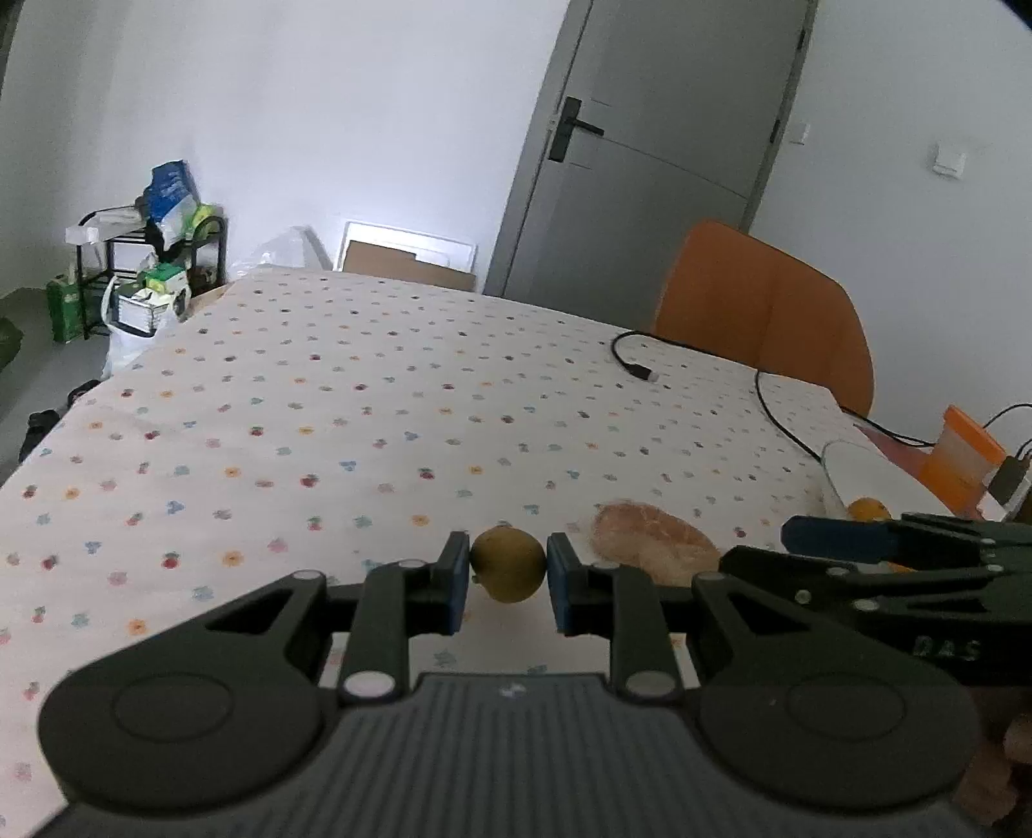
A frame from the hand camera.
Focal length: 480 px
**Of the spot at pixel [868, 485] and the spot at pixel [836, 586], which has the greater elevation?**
the spot at pixel [836, 586]

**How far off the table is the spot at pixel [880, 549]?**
5.5 cm

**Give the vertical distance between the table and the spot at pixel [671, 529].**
1.8 cm

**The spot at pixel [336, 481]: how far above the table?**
0.0 cm

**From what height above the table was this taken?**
14.4 cm

